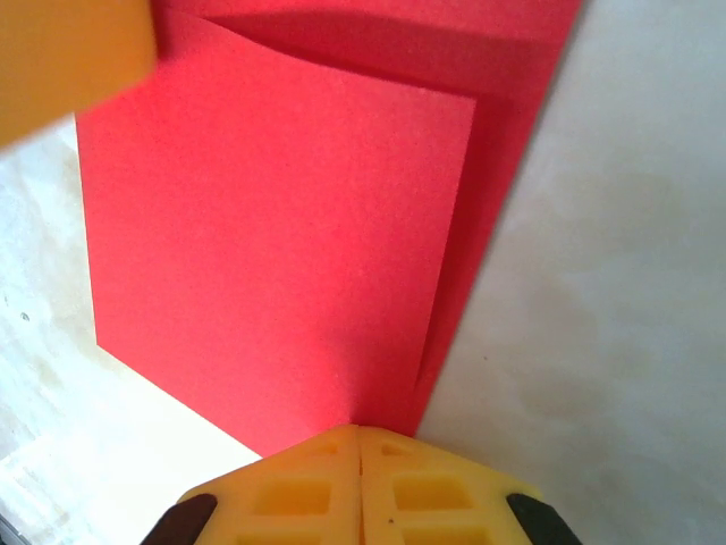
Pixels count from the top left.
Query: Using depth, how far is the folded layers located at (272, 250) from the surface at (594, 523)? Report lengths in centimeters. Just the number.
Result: 7.0
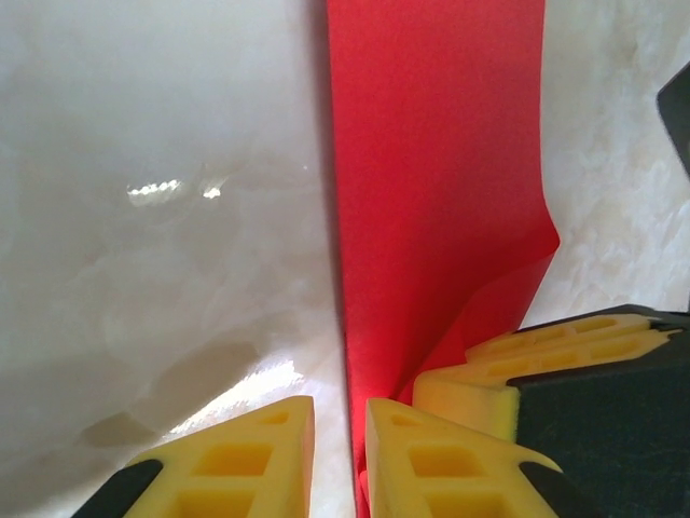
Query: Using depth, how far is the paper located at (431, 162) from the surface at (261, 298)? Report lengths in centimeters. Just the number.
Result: 6.4
